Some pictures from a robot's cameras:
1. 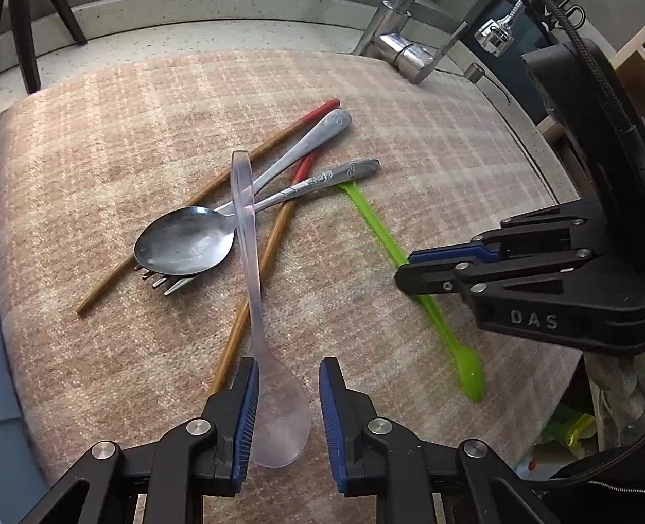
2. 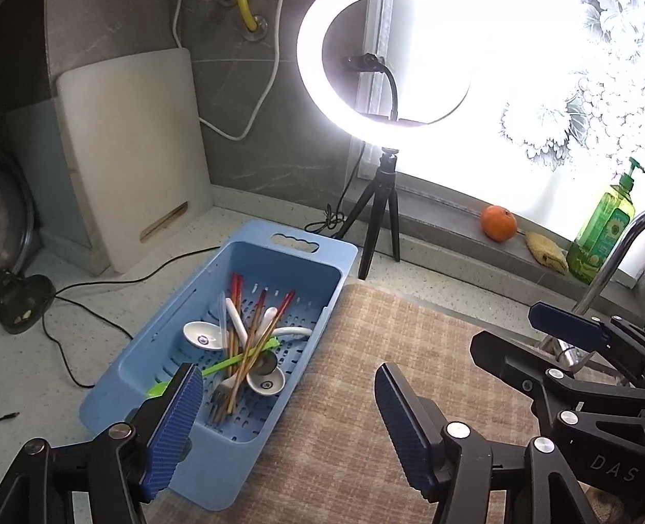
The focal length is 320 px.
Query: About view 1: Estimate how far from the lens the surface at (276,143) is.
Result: ~18.2 centimetres
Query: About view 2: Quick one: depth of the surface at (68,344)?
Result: ~33.7 centimetres
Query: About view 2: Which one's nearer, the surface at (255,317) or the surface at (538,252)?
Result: the surface at (255,317)
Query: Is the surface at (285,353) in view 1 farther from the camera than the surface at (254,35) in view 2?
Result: no
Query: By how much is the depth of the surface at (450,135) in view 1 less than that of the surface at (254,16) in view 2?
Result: 12.4 centimetres
